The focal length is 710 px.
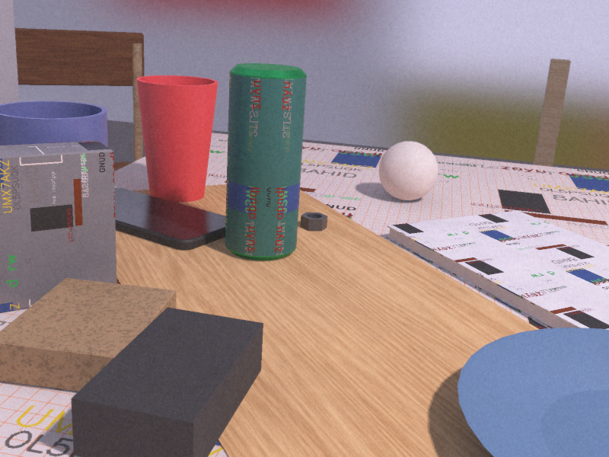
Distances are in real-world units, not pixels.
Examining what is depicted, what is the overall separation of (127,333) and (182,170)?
0.295m

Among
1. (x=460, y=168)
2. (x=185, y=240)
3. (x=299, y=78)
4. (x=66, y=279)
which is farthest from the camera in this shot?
(x=460, y=168)

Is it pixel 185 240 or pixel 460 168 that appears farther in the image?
pixel 460 168

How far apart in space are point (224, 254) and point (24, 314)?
7.13 inches

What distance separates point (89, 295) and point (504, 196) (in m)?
0.475

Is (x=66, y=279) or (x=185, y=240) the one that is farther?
(x=185, y=240)

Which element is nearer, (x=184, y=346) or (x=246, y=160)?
(x=184, y=346)

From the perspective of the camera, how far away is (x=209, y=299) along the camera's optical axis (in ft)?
1.438

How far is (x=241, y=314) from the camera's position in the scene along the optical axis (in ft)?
1.383

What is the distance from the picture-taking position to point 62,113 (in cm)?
49.0

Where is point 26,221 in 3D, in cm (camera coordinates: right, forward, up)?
(-15.6, 39.7, 0.4)

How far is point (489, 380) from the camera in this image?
0.334m

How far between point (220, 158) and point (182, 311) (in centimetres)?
47.2

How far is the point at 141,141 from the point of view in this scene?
2174 mm

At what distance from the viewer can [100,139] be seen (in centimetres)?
45.6

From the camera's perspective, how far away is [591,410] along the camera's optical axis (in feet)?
1.101

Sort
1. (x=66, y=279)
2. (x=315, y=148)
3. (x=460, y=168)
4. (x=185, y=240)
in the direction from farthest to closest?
1. (x=315, y=148)
2. (x=460, y=168)
3. (x=185, y=240)
4. (x=66, y=279)

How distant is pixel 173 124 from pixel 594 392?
397 mm

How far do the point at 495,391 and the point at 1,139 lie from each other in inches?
12.69

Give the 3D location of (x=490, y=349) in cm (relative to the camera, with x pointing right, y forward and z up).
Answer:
(9.4, 35.6, -6.1)

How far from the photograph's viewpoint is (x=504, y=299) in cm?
46.4

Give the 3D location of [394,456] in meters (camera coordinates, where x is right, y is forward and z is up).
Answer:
(0.038, 0.299, -0.096)

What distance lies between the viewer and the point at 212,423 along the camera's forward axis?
0.951ft
